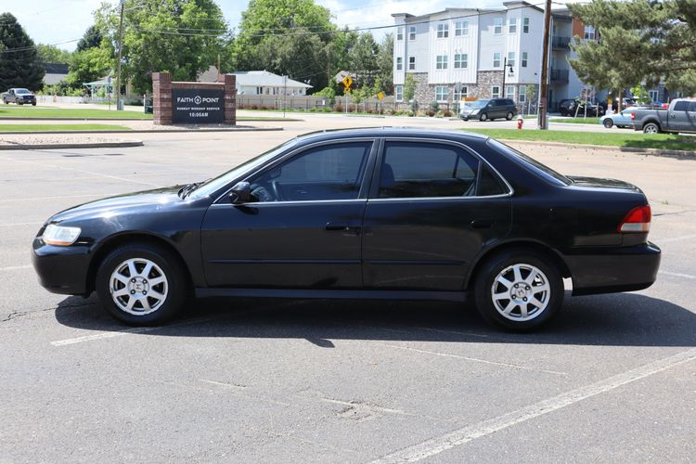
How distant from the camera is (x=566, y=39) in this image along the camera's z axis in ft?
250

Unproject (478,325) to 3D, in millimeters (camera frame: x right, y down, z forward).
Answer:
(1038, 742, 6273)

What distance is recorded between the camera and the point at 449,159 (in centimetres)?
610

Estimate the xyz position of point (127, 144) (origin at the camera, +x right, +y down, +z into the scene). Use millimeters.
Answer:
(-7354, -2926, 26297)

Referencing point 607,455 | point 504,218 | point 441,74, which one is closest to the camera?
point 607,455

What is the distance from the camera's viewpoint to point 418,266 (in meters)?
5.96

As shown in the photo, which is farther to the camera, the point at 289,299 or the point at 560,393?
the point at 289,299

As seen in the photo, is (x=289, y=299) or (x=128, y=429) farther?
(x=289, y=299)

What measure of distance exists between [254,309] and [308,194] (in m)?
1.27

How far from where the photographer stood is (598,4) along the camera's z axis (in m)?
26.6

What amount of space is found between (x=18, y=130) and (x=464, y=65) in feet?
178

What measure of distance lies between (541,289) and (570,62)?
2412 centimetres

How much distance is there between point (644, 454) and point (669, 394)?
0.97 metres

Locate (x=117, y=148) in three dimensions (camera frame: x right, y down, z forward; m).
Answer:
(-7.49, -2.73, 25.59)

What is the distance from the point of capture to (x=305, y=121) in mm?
53500

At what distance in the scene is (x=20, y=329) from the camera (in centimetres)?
597

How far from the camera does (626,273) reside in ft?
19.7

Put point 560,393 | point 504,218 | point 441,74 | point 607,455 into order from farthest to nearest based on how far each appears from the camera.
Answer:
point 441,74 > point 504,218 > point 560,393 > point 607,455

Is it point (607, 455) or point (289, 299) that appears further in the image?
point (289, 299)

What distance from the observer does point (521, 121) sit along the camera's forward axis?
1594 inches

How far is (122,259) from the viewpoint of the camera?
19.7ft

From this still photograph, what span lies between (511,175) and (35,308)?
404cm

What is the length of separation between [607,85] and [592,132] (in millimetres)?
8147
